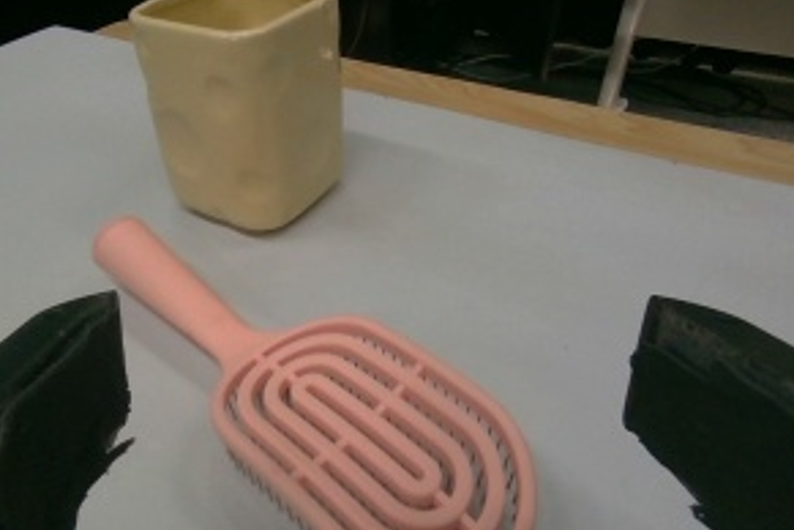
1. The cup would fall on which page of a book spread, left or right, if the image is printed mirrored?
Right.
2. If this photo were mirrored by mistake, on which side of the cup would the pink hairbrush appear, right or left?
Left.
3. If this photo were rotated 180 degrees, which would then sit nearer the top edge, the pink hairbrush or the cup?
The pink hairbrush.
